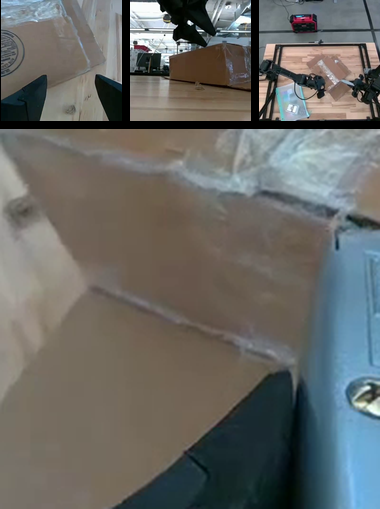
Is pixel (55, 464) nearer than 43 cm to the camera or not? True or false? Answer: true
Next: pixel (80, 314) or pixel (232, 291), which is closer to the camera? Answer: pixel (232, 291)
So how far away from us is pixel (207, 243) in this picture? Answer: 21.6 cm
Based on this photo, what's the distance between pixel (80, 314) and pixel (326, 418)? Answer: 22.6 cm
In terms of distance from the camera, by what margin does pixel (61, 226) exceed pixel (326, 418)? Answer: 18.1 cm
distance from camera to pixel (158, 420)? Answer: 26.5 cm
